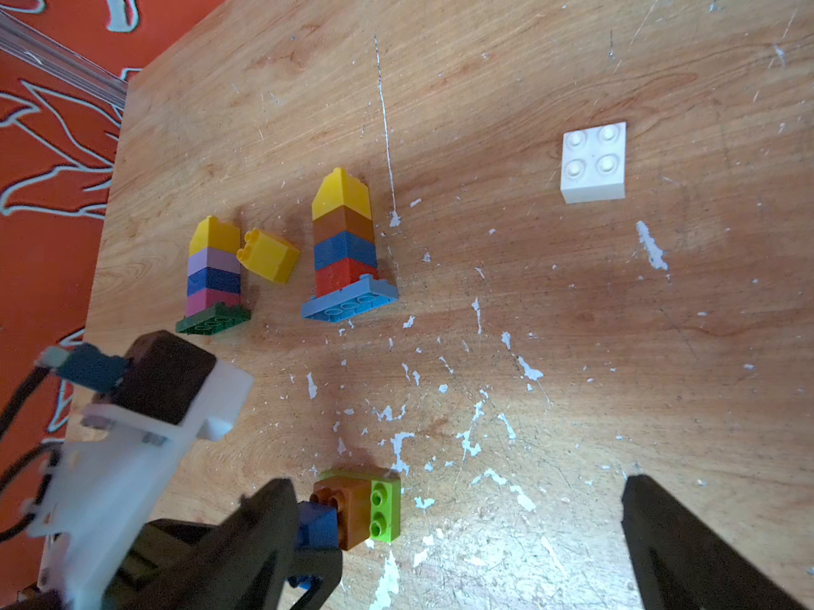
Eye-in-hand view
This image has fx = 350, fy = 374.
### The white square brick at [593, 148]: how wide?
Close to 3 cm.

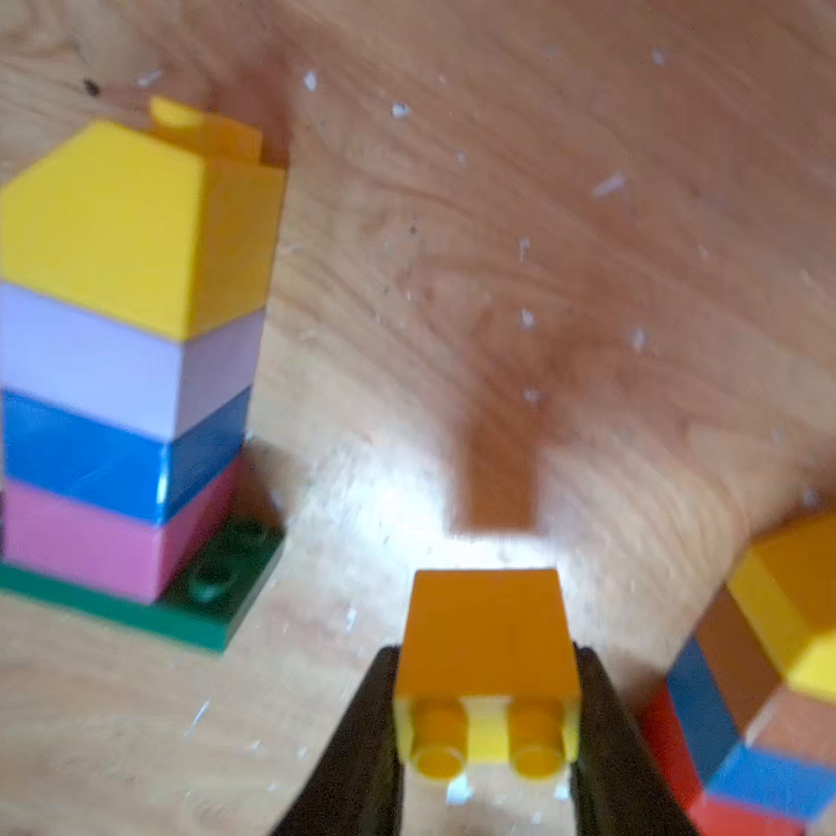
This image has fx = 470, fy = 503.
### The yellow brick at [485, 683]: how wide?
Close to 3 cm.

